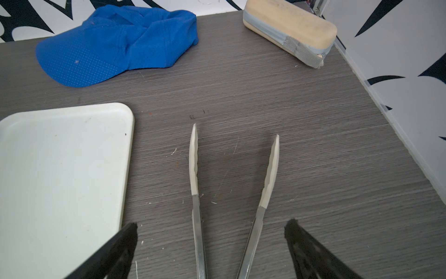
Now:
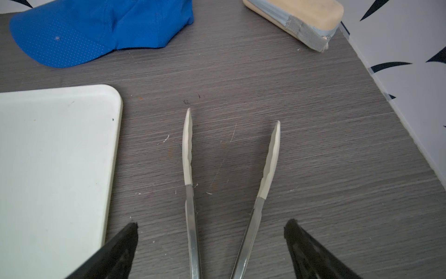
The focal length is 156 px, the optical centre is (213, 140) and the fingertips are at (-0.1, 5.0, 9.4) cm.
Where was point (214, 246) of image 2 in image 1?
[219, 253]
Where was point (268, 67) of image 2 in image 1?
[268, 83]
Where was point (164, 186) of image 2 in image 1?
[172, 195]
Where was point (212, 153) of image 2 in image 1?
[216, 165]
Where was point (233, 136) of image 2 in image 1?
[236, 148]
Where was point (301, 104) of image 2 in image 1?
[299, 117]
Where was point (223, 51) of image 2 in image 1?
[226, 69]
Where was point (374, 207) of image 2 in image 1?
[371, 216]
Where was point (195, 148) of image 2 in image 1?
[200, 160]
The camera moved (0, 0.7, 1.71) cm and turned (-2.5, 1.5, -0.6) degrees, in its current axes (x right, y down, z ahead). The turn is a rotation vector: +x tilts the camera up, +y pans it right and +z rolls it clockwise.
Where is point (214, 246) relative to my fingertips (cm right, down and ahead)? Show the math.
Match in image 1: (219, 253)
Lens distortion: small
Without the rotation = (219, 253) rotated by (2.5, -1.5, 0.6) degrees = (214, 243)
Shift in y = 243 − 246 = -3 px, too small to triangulate
Depth ≈ 16.8 cm
Right of the camera ≈ 0.1 cm
Down from the camera ≈ 10.6 cm
Offset = (right, down, depth) − fingertips = (0.1, 10.6, 16.8) − (-0.1, 5.0, 9.4) = (0.2, 5.6, 7.4) cm
Between the fingers? no
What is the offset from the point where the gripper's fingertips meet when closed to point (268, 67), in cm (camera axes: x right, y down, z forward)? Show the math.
Match in image 1: (268, 83)
Lens distortion: small
Without the rotation = (268, 83) rotated by (2.5, -1.5, 0.6) degrees = (265, 76)
Shift in y = 76 − 67 = 9 px, too small to triangulate
Depth ≈ 25.6 cm
Right of the camera ≈ 9.1 cm
Down from the camera ≈ -11.2 cm
Offset = (right, down, depth) − fingertips = (9.1, -11.2, 25.6) − (-0.1, 5.0, 9.4) = (9.2, -16.2, 16.2) cm
Between the fingers? no
